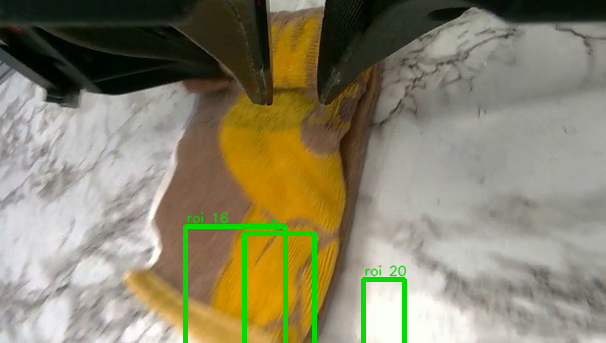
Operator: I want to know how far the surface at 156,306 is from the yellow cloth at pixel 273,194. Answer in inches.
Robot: Around 3.8in
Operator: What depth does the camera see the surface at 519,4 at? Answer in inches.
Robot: Around 1.3in
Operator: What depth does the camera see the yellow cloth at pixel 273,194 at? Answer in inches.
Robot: Around 8.6in
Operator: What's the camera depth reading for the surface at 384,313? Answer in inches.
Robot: Around 7.3in
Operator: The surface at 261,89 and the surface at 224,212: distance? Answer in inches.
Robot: Around 5.0in
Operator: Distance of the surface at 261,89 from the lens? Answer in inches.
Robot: Around 4.9in
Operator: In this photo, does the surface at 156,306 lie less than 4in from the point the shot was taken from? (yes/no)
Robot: No
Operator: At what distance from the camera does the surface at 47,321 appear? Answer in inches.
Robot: Around 15.1in
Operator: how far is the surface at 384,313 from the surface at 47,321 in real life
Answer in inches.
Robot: Around 13.6in
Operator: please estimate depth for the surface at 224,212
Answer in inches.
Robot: Around 9.3in
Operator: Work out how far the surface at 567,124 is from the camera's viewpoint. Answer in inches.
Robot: Around 6.1in
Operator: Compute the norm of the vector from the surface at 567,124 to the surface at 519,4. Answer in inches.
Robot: Around 5.7in
